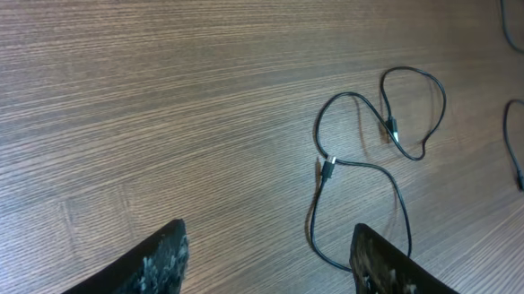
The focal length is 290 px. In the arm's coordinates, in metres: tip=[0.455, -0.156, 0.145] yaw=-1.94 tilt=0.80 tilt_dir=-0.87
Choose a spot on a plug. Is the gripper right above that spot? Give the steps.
Plug: pixel (391, 123)
Where the gripper would land: (185, 213)
Offset right in the picture ≈ 0.236 m
Offset up in the picture ≈ 0.102 m
Picture right, in the arm's axes = (cos(yaw), sin(yaw)) = (cos(-1.94), sin(-1.94)) = (-0.361, -0.933)
Picture up, in the arm's axes = (-sin(yaw), cos(yaw)) = (0.933, -0.361)
Move = offset right × picture right + offset up × picture up = 0.236 × (-0.361, -0.933) + 0.102 × (0.933, -0.361) = (0.010, -0.257) m
New position = tip + move = (0.455, -0.156) + (0.010, -0.257) = (0.465, -0.413) m
Length of the move = √(0.010² + (-0.257)²) = 0.257 m
Lined up (within 0.02 m)? 0.257 ≥ 0.02, so no
